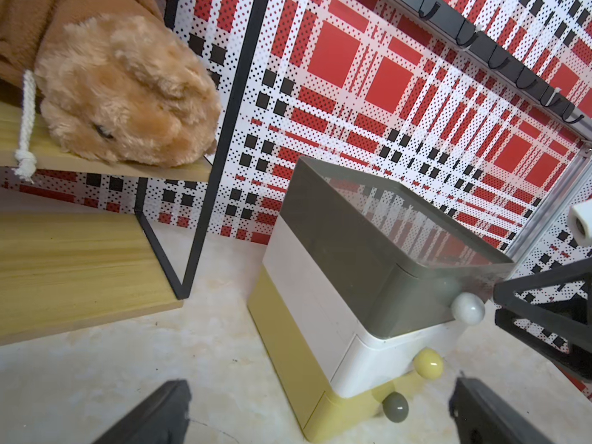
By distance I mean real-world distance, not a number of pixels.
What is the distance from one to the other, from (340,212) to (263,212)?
34.4cm

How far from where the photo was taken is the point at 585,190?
0.655 metres

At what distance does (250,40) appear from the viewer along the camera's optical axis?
0.261 meters

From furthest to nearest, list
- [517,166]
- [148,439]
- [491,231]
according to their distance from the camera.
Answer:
[491,231], [517,166], [148,439]

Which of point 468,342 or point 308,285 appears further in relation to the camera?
point 468,342

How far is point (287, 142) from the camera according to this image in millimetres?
534

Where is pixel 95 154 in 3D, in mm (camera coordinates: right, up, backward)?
(-153, 49, -236)

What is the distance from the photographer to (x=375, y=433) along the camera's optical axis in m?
0.317

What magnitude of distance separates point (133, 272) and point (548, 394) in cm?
73.4

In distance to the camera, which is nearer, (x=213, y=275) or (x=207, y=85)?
(x=207, y=85)

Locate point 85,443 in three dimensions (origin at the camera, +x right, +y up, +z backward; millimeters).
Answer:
(-164, -164, -235)

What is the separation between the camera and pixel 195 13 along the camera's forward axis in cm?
41.8

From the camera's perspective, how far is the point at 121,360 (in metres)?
0.297

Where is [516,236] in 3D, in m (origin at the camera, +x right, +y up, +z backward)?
(0.627, -0.038, -0.762)

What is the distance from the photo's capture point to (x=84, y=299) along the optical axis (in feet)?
1.078

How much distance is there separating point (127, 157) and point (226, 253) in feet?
0.943

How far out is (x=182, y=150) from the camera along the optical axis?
0.792ft

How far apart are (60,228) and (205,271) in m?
0.187

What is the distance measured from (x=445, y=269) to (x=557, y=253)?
0.732m

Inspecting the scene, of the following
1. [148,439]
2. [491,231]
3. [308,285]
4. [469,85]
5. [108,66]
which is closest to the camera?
[148,439]

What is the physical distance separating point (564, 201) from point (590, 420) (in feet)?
1.551

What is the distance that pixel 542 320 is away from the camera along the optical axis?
0.638 ft
